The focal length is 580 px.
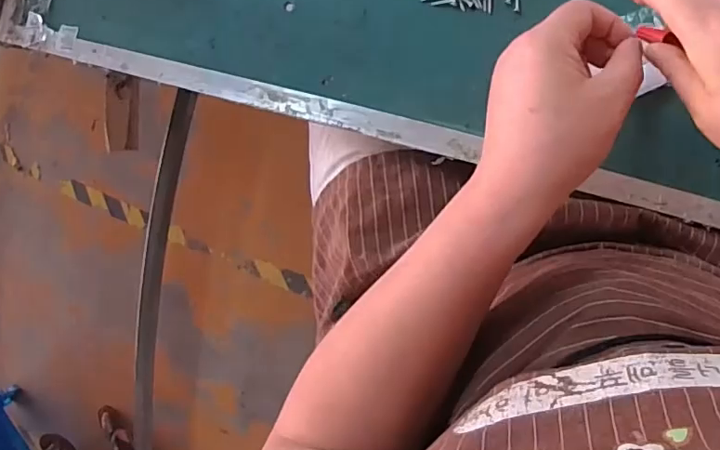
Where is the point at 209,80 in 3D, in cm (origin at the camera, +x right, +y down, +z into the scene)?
(-13.7, -11.8, 47.9)

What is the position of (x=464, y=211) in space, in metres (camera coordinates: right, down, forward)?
(0.051, -0.007, 0.278)

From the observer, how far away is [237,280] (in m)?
1.388

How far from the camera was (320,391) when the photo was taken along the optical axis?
304 mm

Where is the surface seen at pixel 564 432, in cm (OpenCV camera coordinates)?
(8.1, 8.9, 22.1)

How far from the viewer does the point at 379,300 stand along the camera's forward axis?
29.9 cm

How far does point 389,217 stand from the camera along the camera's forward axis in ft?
1.468

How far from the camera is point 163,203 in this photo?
1255 mm

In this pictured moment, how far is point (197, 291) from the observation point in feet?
4.632

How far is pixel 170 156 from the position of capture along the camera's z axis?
121.4cm

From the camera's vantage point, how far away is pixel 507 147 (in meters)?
0.274

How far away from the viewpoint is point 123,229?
4.654 feet
